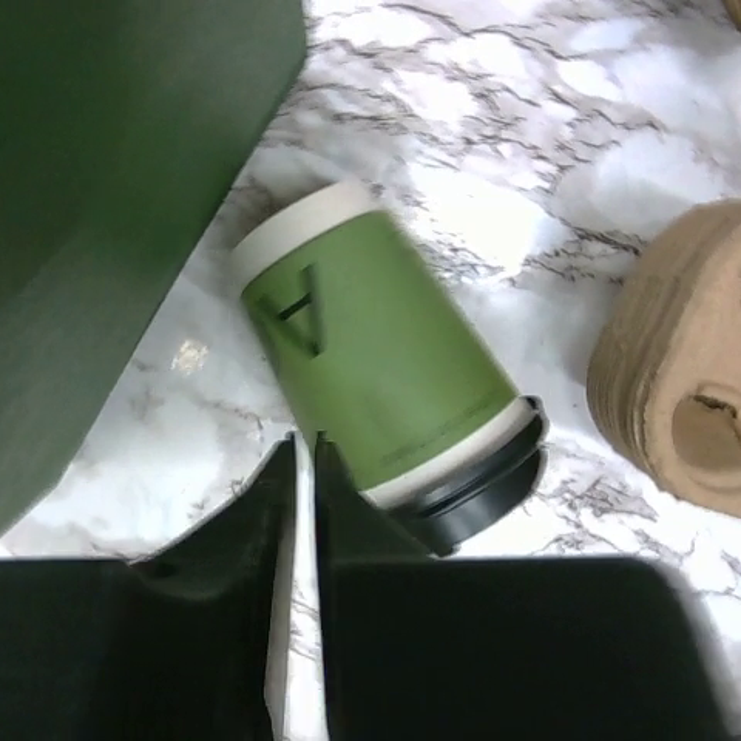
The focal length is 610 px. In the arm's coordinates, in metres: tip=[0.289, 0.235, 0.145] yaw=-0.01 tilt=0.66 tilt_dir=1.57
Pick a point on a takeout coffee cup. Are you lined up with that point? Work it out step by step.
Takeout coffee cup: pixel (374, 362)
Spot straight below the gripper: (315, 391)
Offset right in the image: about 0.021 m
Offset up in the image: about 0.011 m
Image right, in the arm's axes = (cos(yaw), sin(yaw)) = (cos(-0.01), sin(-0.01)) = (1.000, -0.010)
Image up, in the arm's axes = (-sin(yaw), cos(yaw)) = (0.010, 1.000)
Move = offset right * image right + offset up * image up = 0.021 * (1.000, -0.010) + 0.011 * (0.010, 1.000) = (0.021, 0.011) m
Target = tip + move = (0.289, 0.235) + (0.021, 0.011) = (0.310, 0.246) m
Length of the move = sqrt(0.021^2 + 0.011^2) = 0.024 m
Lined up (within 0.02 m)? 0.024 >= 0.02, so no
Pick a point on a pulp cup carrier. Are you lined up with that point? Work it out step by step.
Pulp cup carrier: pixel (720, 371)
Spot straight below the gripper: (315, 391)
Offset right in the image: about 0.156 m
Offset up in the image: about 0.001 m
Image right, in the arm's axes = (cos(yaw), sin(yaw)) = (cos(-0.01), sin(-0.01)) = (1.000, -0.010)
Image up, in the arm's axes = (-sin(yaw), cos(yaw)) = (0.010, 1.000)
Move = offset right * image right + offset up * image up = 0.156 * (1.000, -0.010) + 0.001 * (0.010, 1.000) = (0.156, -0.001) m
Target = tip + move = (0.289, 0.235) + (0.156, -0.001) = (0.445, 0.234) m
Length of the move = sqrt(0.156^2 + (-0.001)^2) = 0.156 m
Lined up (within 0.02 m)? 0.156 >= 0.02, so no
